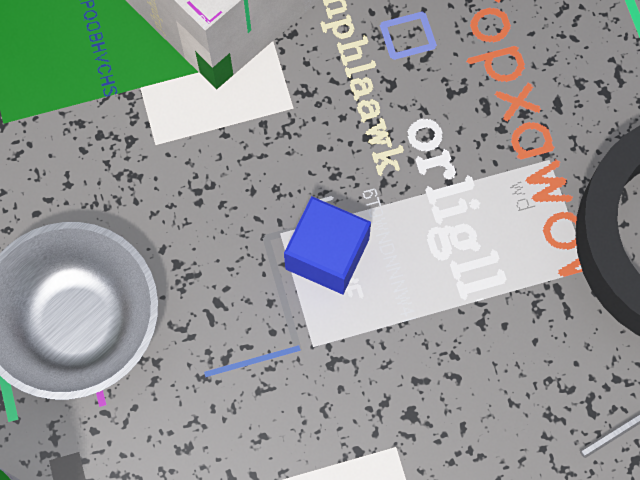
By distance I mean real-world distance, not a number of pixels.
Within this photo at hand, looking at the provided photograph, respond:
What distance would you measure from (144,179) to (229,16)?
0.089 m

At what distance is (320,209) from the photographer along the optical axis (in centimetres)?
57.8

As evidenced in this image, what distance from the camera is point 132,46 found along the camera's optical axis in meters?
0.633

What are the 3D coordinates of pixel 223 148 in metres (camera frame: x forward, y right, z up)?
(0.617, -0.044, 0.042)

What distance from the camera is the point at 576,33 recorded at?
63.4 centimetres

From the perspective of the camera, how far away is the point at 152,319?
567 millimetres

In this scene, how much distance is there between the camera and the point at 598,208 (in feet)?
1.910

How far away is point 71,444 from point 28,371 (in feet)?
0.120

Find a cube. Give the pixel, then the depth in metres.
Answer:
(327, 245), 0.573 metres

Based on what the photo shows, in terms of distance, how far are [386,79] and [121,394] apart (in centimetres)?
19.0

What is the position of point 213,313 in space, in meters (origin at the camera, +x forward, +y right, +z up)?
(0.594, -0.047, -0.033)

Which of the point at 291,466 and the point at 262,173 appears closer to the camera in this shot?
the point at 291,466

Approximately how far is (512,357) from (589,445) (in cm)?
5.0

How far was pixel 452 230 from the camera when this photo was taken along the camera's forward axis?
60.5 centimetres

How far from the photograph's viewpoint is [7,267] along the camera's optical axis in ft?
1.901

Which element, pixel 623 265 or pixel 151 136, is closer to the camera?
pixel 623 265

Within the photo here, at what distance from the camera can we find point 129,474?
572 millimetres
